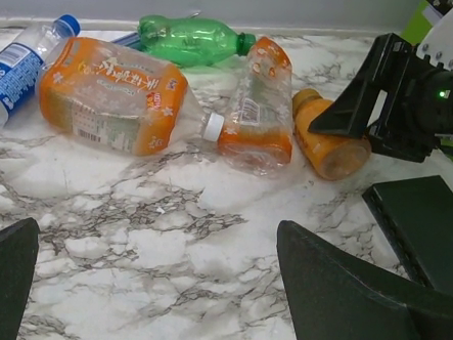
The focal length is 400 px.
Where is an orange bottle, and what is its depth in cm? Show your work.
Location: (255, 142)
Opposite edges: (232, 98), (291, 114)
Span in pixels = √((291 − 232)² + (114 − 98)²) = 61 px
Real span ≈ 7.3 cm
Depth = focal length × real span ÷ span in pixels = 400 × 7.3 ÷ 61 = 47.9 cm
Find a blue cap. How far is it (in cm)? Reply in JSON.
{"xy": [65, 23], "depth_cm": 49.8}
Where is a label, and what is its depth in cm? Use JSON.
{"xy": [9, 76], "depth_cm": 41.7}
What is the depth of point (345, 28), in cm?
68.8
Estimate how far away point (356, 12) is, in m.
0.672
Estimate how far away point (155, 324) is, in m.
0.346
